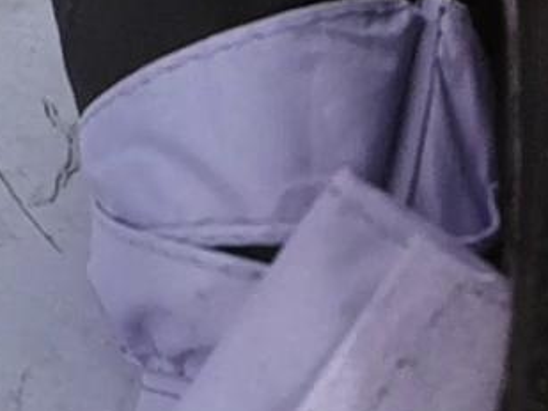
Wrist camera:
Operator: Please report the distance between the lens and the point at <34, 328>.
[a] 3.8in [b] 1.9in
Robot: [a]
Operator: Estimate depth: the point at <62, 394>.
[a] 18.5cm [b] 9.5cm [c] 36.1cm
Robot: [b]
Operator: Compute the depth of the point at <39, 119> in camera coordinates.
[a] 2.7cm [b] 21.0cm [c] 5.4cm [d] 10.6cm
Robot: [d]
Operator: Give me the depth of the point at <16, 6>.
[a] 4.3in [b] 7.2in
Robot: [a]
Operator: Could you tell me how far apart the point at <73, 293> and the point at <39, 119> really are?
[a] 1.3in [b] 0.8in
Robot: [a]
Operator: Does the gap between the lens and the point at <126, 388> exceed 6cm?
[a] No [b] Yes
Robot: [b]
